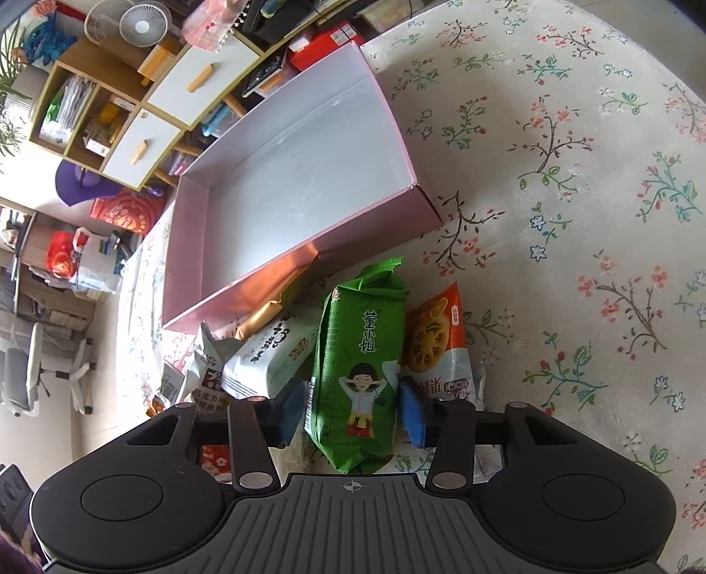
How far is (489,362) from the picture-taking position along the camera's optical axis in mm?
160

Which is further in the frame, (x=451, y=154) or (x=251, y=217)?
(x=251, y=217)

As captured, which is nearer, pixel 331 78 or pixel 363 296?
pixel 363 296

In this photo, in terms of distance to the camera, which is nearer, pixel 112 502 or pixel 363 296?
pixel 112 502

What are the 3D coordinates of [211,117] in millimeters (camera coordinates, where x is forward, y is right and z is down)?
(994, -527, -691)

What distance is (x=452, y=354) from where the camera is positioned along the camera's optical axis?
150 millimetres

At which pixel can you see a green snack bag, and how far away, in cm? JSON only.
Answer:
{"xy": [359, 352], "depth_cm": 15.3}

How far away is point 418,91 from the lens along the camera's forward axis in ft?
0.75

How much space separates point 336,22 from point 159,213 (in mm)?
1163

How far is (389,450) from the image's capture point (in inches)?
5.86

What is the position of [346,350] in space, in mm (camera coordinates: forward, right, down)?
(153, -4, 21)

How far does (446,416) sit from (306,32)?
1107 mm

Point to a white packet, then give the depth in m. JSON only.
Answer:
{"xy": [272, 357], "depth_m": 0.184}

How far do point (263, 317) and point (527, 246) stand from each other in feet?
0.54

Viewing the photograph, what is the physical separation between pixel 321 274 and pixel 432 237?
79 mm

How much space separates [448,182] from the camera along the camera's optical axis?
19.8cm

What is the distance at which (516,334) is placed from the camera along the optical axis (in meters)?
0.15

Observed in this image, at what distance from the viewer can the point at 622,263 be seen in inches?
5.00

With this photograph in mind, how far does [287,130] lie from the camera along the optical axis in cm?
31.0

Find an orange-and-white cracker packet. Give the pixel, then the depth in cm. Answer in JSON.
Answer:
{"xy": [437, 339], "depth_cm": 16.0}
